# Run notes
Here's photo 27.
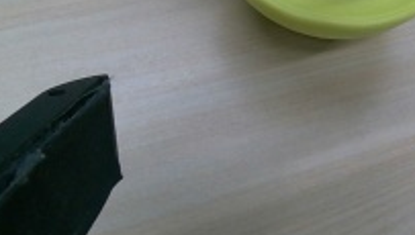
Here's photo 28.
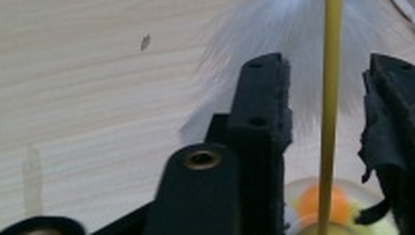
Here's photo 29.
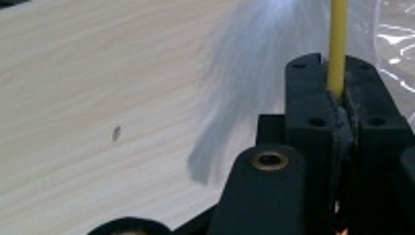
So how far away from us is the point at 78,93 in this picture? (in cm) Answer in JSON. {"answer_cm": 43.4}
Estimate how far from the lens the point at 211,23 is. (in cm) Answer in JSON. {"answer_cm": 46.6}
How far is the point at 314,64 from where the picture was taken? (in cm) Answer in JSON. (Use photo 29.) {"answer_cm": 11.4}
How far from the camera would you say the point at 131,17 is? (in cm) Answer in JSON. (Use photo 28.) {"answer_cm": 35.7}
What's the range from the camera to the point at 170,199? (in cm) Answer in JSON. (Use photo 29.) {"answer_cm": 35.7}
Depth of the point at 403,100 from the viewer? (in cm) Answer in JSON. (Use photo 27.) {"answer_cm": 16.5}
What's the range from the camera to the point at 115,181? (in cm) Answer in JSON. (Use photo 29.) {"answer_cm": 37.4}
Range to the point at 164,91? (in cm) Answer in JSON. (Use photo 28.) {"answer_cm": 31.7}
